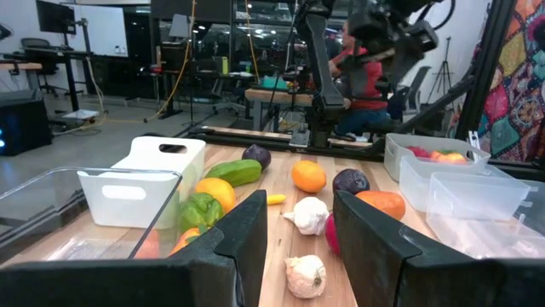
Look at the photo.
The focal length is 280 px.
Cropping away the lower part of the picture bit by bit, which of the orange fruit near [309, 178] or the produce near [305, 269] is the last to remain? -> the orange fruit
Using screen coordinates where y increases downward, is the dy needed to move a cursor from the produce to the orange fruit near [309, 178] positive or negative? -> negative
